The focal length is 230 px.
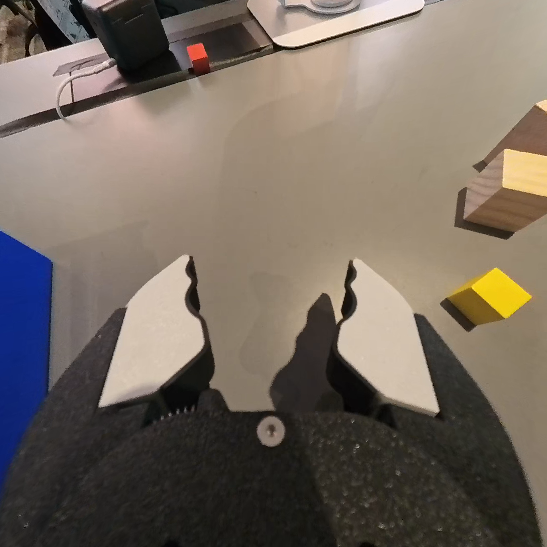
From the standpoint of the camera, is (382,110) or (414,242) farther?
(382,110)

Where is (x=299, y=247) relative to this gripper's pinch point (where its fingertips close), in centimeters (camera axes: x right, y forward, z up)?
(2.3, 5.0, 1.2)

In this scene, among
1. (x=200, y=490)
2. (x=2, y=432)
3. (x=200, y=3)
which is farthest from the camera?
(x=200, y=3)

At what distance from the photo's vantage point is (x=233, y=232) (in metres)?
0.203

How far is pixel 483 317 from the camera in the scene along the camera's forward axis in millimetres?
151

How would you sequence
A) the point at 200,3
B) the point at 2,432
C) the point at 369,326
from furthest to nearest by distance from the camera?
1. the point at 200,3
2. the point at 2,432
3. the point at 369,326

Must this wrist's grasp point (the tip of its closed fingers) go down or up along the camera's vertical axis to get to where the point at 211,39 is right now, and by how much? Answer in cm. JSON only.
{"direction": "up", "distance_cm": 32.6}

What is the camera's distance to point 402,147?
228mm

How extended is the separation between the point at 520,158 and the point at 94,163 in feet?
1.251

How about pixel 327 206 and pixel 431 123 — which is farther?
pixel 431 123

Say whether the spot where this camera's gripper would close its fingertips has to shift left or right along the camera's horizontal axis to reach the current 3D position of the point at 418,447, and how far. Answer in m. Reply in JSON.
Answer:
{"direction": "right", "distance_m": 0.033}

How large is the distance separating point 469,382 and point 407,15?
0.484 meters

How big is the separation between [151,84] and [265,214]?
0.855ft

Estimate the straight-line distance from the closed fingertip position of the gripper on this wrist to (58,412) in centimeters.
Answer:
11.1

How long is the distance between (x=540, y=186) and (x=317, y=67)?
270 millimetres

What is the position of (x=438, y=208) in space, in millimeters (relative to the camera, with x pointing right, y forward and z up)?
(143, 199, 56)

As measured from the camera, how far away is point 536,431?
5.35 inches

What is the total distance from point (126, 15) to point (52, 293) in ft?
1.079

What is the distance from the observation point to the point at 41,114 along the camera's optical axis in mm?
285

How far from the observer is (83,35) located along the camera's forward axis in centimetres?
108.6

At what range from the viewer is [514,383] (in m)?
0.146

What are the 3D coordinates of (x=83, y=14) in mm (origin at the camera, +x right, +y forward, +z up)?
(-643, 776, 875)

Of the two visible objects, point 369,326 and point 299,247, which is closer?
point 369,326

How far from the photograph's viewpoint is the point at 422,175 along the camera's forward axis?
213 mm

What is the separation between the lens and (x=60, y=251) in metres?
0.206

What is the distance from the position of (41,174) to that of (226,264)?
23.7cm

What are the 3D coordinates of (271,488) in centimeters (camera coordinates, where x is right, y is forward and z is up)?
(0.0, 4.2, -3.9)
